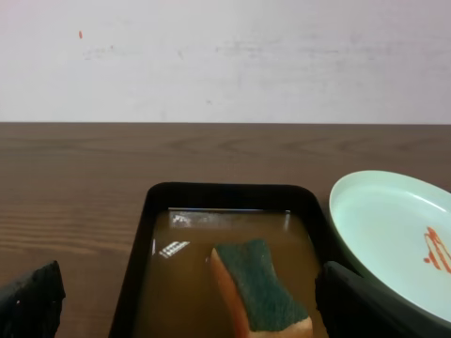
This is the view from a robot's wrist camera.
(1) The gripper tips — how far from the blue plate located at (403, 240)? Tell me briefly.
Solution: My estimate: 12.0 in.
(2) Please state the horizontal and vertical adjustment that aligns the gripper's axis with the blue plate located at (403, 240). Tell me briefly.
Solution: Move 8.5 in right and 5.0 in down.
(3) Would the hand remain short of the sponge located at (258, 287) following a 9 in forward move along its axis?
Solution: no
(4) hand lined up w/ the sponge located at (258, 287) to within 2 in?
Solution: no
